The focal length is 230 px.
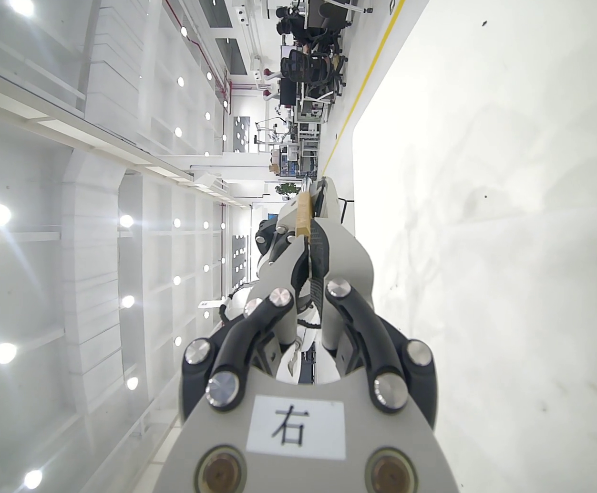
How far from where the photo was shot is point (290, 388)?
0.068 meters

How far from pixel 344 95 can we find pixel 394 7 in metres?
1.973

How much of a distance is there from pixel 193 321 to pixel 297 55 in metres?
6.059

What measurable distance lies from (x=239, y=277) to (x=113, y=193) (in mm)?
3824

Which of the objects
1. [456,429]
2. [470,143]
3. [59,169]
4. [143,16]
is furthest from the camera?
[143,16]

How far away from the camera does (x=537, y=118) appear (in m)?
0.127

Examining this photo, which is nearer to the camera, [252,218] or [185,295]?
[185,295]

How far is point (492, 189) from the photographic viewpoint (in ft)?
0.549

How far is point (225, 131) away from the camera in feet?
21.626

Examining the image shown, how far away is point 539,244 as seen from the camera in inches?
5.30

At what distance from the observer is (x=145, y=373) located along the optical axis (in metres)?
4.043

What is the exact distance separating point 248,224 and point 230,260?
1.202m

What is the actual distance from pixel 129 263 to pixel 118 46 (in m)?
3.703

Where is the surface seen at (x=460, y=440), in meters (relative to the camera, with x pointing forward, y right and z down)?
(0.213, 0.160, 0.192)

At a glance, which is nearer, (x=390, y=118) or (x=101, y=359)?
(x=390, y=118)

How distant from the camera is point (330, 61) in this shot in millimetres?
3660

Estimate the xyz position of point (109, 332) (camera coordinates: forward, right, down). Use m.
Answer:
(3.457, -2.934, 1.344)

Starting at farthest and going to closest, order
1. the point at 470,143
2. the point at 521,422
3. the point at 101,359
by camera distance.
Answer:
1. the point at 101,359
2. the point at 470,143
3. the point at 521,422

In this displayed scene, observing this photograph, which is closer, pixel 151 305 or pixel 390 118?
pixel 390 118

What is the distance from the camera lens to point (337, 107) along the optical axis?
13.834ft

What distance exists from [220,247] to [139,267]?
107.10 inches

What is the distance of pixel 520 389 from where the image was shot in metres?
0.149

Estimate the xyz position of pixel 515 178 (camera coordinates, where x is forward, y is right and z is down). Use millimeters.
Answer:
(148, 153, -47)
